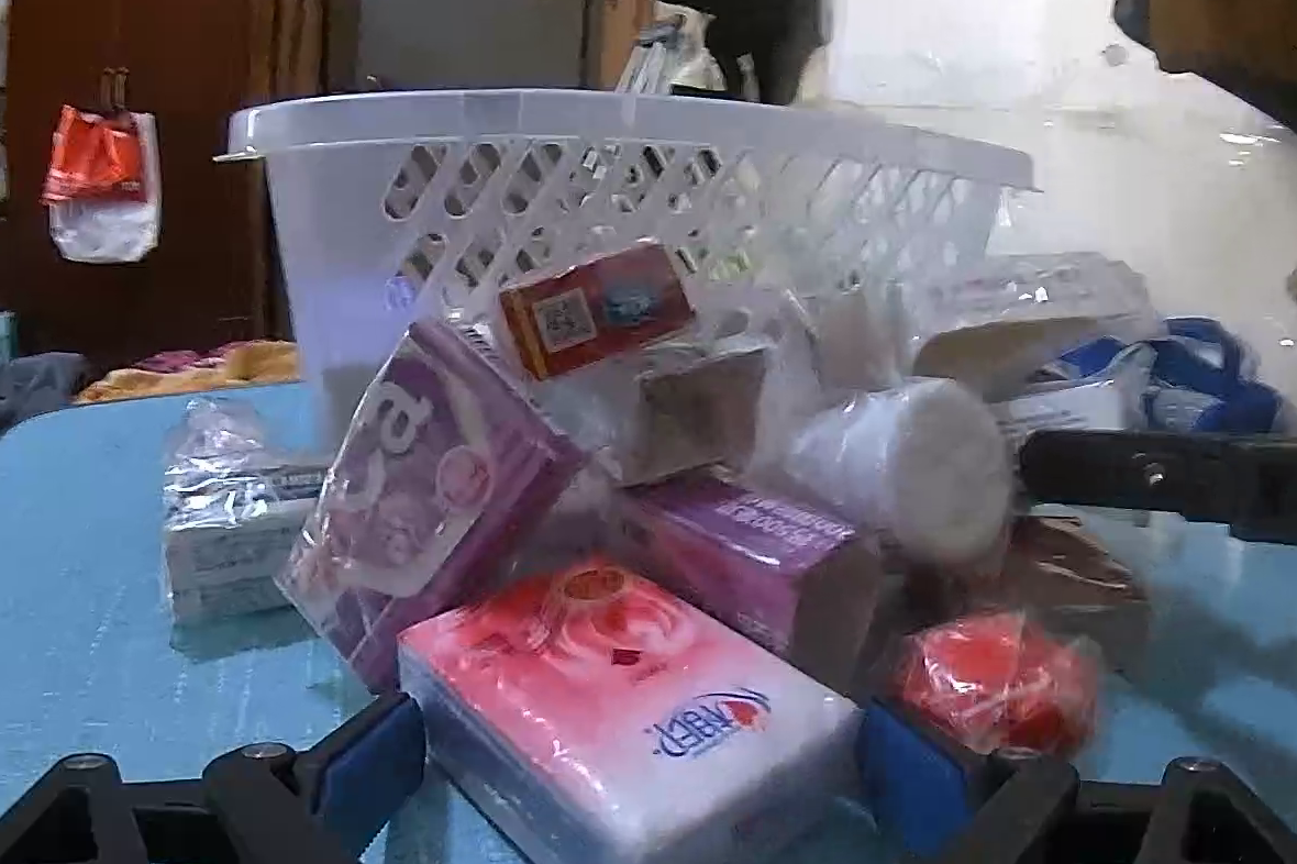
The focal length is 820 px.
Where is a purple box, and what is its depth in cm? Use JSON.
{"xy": [431, 489], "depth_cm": 16.3}
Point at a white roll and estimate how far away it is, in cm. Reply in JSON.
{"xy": [916, 467], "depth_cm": 16.3}
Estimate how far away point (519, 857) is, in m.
0.129
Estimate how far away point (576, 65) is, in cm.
249.6
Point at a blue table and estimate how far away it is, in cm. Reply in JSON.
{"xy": [4, 578], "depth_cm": 20.1}
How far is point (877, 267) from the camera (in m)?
0.264
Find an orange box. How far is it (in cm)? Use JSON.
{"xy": [595, 305], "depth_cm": 17.7}
